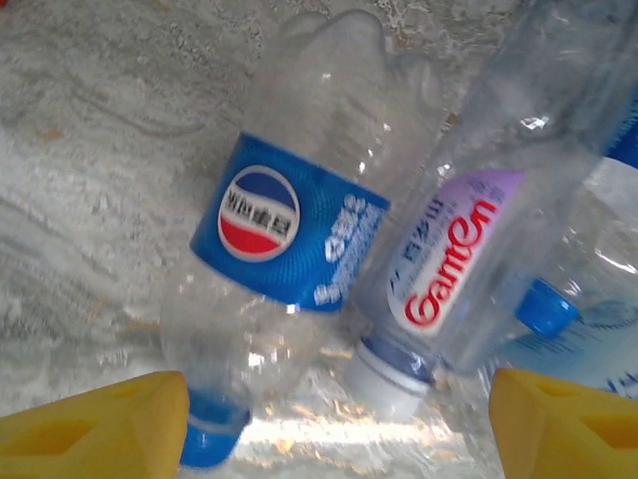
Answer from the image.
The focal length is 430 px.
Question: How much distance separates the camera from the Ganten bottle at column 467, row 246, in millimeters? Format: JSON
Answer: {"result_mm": 139}

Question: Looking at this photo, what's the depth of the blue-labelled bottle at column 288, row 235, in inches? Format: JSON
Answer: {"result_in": 4.8}

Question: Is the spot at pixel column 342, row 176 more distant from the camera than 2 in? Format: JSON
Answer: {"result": true}

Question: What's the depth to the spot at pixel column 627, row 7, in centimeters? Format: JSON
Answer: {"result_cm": 14.1}

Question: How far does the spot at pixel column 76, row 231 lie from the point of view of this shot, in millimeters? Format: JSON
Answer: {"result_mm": 166}

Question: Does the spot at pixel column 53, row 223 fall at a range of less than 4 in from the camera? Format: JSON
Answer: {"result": false}

